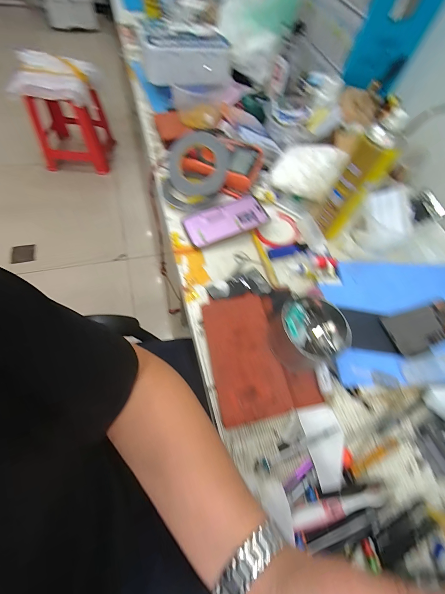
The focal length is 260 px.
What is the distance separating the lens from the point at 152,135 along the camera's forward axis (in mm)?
662

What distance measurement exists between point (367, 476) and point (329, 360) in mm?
152

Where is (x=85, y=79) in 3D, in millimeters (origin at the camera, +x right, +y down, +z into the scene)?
(-726, -1145, 1369)

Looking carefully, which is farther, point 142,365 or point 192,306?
point 192,306

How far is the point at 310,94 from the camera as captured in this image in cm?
67.7

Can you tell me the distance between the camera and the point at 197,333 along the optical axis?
0.417 m

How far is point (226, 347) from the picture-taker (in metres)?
0.378

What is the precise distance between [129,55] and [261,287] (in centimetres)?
94.2

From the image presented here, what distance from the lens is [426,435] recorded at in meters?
0.365

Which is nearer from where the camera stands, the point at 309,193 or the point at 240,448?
the point at 240,448

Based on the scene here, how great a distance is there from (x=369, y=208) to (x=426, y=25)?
1.922 ft

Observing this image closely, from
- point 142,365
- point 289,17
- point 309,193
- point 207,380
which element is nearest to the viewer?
point 142,365

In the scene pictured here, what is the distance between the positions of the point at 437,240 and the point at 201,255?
1.604 ft

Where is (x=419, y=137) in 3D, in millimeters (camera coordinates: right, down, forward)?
(414, -334, 545)

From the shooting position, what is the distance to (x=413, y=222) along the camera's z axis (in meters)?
0.526

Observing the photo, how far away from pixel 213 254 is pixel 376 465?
0.407m

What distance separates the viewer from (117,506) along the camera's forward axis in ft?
1.045

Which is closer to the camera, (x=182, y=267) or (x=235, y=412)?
(x=235, y=412)

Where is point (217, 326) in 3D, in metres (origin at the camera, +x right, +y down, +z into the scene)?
(-0.008, 0.044, 0.390)

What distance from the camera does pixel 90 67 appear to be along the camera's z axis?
1443 mm

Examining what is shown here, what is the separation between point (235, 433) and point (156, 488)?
13.6 cm

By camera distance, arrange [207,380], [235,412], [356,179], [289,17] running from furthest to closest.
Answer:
[289,17], [356,179], [207,380], [235,412]

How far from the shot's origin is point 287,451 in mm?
339
